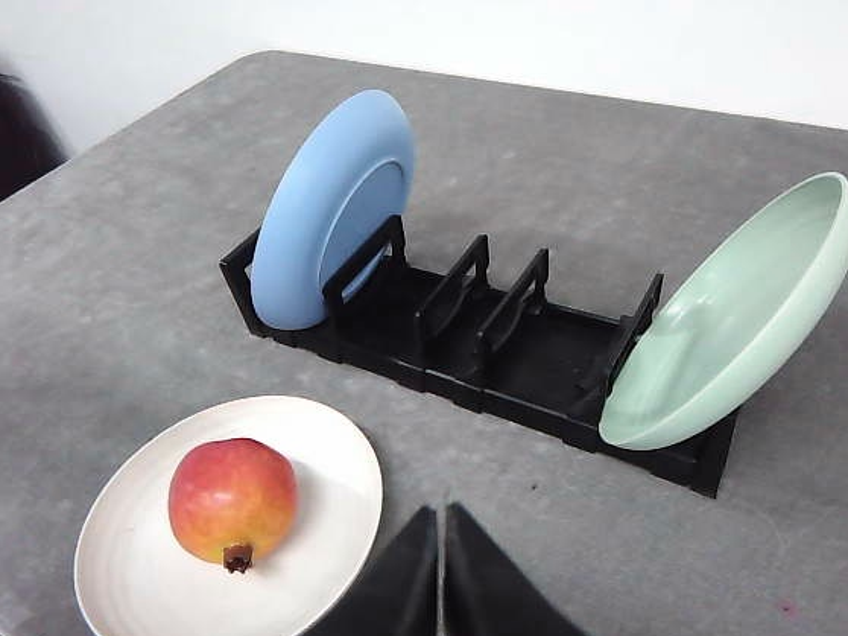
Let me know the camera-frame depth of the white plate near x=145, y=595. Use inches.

Estimated at 17.1 in.

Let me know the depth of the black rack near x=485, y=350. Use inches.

Estimated at 18.9 in.

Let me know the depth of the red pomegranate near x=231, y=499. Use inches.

Estimated at 16.1 in.

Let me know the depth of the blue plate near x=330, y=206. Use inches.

Estimated at 18.4 in.

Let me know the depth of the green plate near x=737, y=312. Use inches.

Estimated at 18.0 in.

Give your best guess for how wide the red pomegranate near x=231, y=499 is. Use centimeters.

Something like 8.0 cm.

